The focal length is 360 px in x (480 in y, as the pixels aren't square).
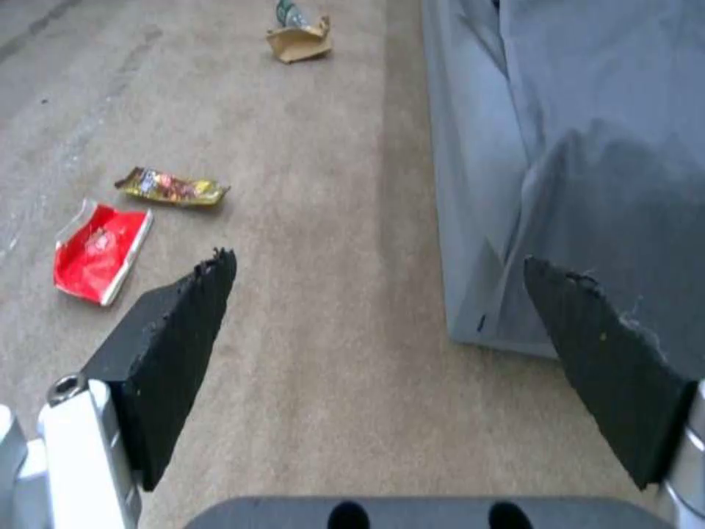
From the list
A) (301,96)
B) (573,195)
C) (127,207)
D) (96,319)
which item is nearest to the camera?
(573,195)

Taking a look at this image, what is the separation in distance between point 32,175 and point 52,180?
0.132 ft

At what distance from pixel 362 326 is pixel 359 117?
457 millimetres

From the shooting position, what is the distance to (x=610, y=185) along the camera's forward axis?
0.295 meters

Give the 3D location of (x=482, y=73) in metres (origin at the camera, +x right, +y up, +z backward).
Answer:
(0.144, 0.162, -0.398)

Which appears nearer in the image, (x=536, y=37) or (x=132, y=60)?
(x=536, y=37)

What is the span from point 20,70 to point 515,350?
1.176 meters

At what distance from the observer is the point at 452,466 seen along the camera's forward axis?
0.446m

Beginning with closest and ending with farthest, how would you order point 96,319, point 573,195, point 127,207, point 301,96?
point 573,195
point 96,319
point 127,207
point 301,96

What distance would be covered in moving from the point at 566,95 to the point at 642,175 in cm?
7.7

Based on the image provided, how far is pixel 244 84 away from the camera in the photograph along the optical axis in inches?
35.40

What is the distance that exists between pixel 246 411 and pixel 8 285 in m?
0.407

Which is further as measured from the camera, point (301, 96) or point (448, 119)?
point (301, 96)

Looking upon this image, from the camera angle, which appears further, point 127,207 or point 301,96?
point 301,96

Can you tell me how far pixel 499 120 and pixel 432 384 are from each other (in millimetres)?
280

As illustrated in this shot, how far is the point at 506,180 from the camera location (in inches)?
12.91

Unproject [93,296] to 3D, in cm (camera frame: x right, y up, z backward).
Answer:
(-36.9, -3.2, -50.3)

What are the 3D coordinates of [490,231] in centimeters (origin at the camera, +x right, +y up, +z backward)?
(14.0, 2.7, -36.5)

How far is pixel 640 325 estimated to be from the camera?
0.271 ft

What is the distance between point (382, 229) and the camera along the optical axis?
65.7cm

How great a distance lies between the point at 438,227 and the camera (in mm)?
657

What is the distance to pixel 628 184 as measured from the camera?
0.290 meters

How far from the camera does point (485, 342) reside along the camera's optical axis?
1.705ft
